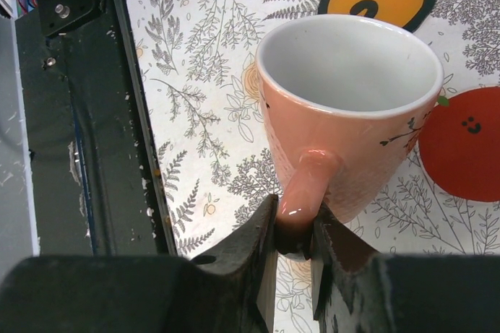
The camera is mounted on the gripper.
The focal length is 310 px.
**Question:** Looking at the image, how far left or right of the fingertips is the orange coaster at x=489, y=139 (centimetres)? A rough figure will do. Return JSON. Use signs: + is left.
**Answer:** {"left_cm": -13}

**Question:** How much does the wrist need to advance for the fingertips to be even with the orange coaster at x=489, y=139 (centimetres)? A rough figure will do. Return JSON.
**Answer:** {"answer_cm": 6}

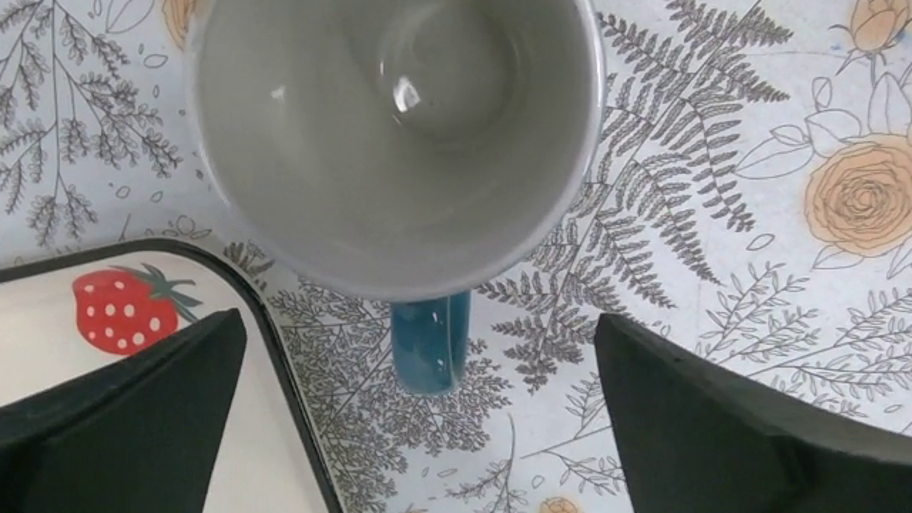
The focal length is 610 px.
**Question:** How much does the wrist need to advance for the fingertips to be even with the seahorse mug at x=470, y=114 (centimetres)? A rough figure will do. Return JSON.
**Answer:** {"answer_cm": 8}

